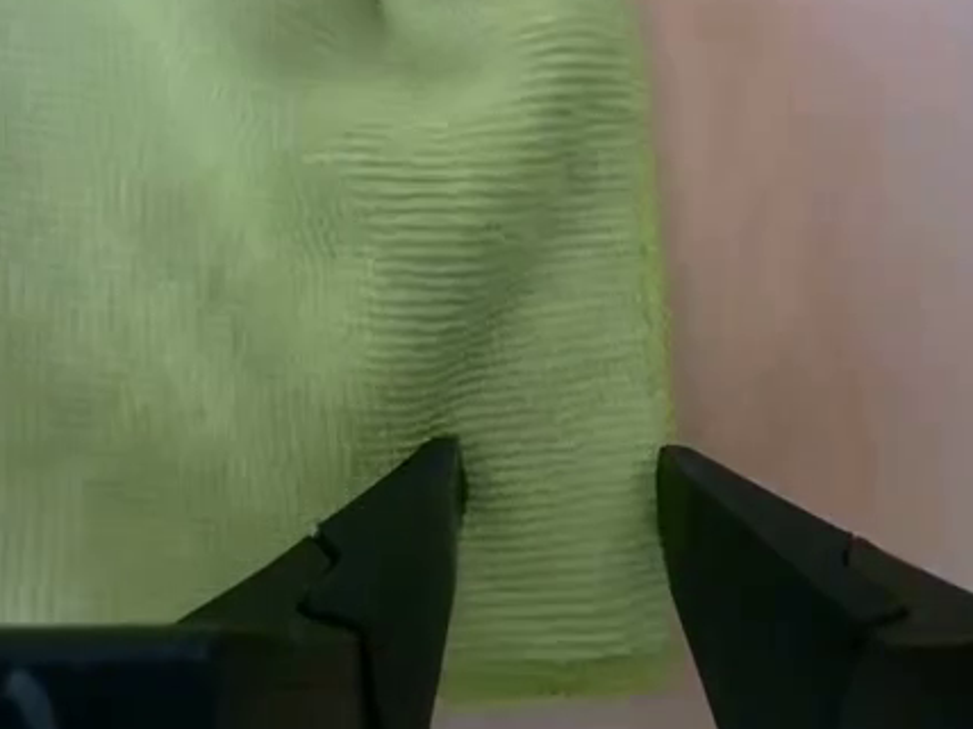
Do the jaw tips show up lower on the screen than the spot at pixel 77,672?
nope

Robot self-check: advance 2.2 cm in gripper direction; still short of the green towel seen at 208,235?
nope

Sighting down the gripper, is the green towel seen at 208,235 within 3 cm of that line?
nope

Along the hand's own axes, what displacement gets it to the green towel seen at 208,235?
5.2 cm to the left; 3.4 cm up; 1.2 cm forward

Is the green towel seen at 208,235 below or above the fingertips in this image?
above

